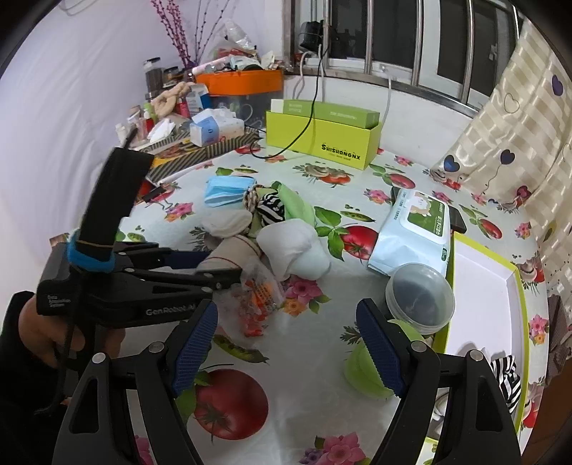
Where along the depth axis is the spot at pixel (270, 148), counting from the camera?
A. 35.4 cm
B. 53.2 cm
B. 53.2 cm
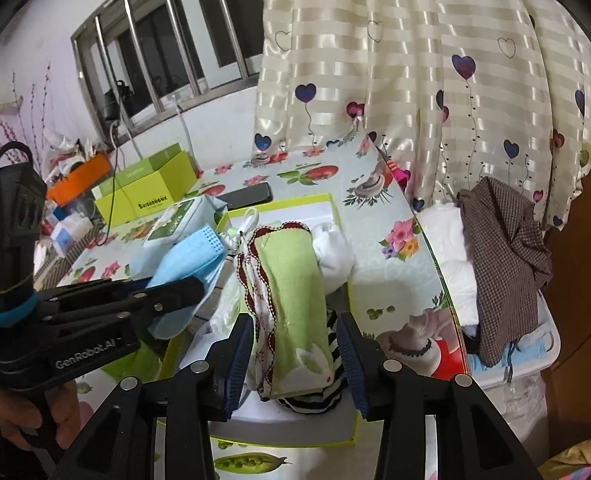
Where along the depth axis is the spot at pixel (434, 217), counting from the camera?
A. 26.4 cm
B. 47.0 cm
B. 47.0 cm
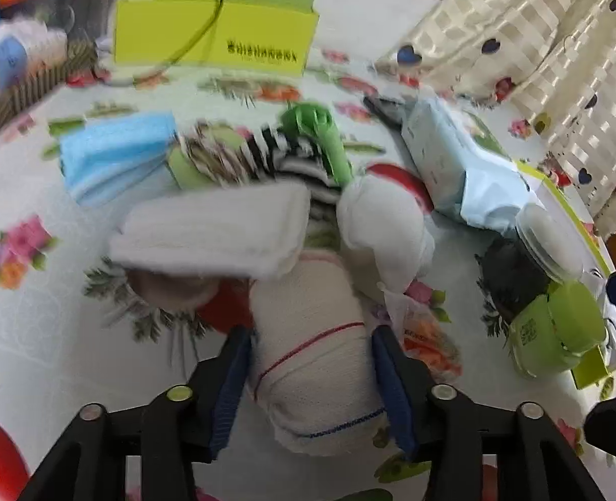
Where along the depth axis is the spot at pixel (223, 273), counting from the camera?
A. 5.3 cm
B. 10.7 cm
B. 10.7 cm
